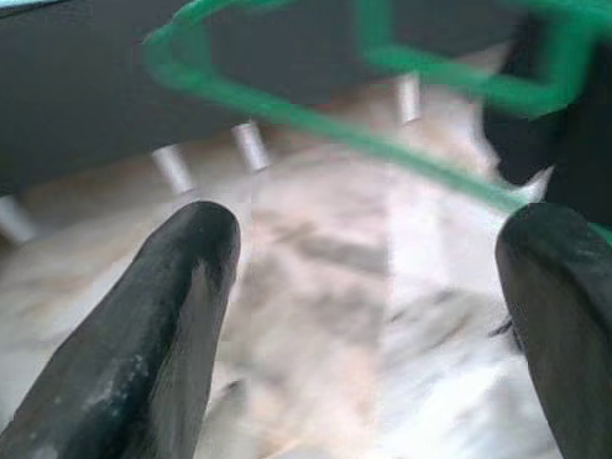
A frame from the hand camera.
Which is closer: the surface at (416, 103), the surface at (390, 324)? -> the surface at (390, 324)
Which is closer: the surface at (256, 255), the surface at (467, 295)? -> the surface at (467, 295)
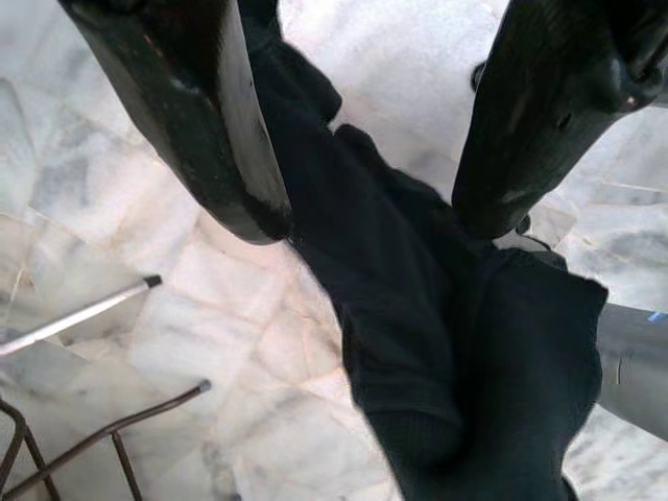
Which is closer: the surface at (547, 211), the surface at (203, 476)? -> the surface at (547, 211)
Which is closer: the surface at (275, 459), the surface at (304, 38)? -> the surface at (304, 38)
